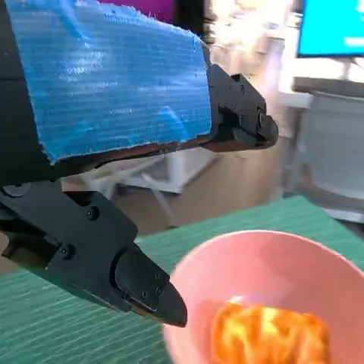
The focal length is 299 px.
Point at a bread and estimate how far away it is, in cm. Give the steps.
Location: (270, 337)
Edge pixels: (211, 332), (327, 332)
Span in pixels = 327 - 211 = 116 px
Actual span: about 11.4 cm
Depth = focal length * actual span / span in pixels = 299 * 11.4 / 116 = 29.4 cm
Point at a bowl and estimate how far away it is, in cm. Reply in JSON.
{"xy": [325, 264], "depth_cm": 32.4}
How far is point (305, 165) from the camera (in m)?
1.120
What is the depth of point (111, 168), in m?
1.204
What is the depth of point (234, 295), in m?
0.343
